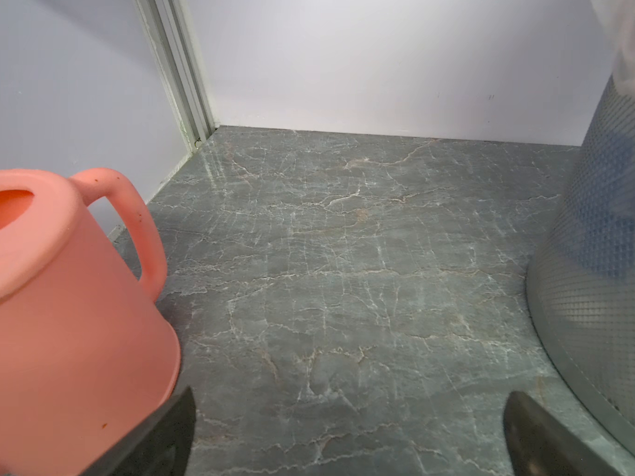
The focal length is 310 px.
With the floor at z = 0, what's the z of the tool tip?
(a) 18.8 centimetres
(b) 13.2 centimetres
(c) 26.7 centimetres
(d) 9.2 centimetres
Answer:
d
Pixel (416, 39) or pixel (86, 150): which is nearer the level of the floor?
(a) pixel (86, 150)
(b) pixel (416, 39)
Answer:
a
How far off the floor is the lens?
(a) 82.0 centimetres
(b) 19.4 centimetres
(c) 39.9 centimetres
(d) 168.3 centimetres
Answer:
b
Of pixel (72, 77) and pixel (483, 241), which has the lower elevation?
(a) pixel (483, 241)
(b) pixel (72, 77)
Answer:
a
